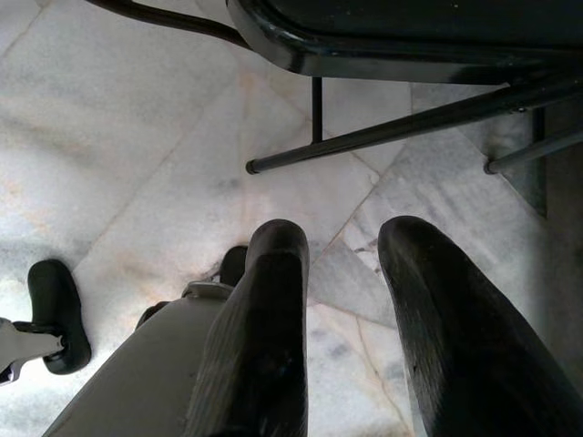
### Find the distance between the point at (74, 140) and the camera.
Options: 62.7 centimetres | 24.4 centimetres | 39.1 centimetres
62.7 centimetres

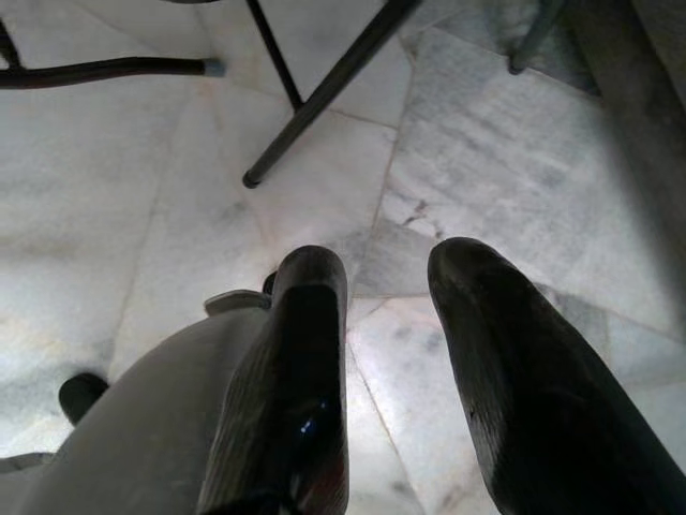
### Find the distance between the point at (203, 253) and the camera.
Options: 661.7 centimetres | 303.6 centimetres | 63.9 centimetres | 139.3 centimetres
63.9 centimetres

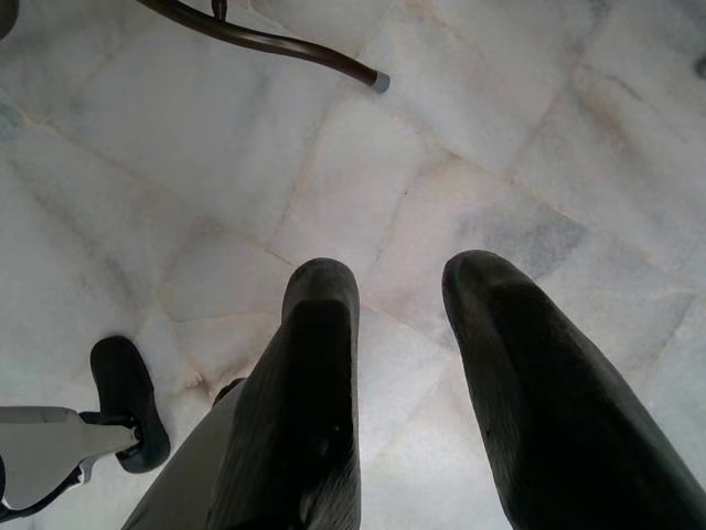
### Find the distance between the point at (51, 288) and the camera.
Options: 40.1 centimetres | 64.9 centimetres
64.9 centimetres

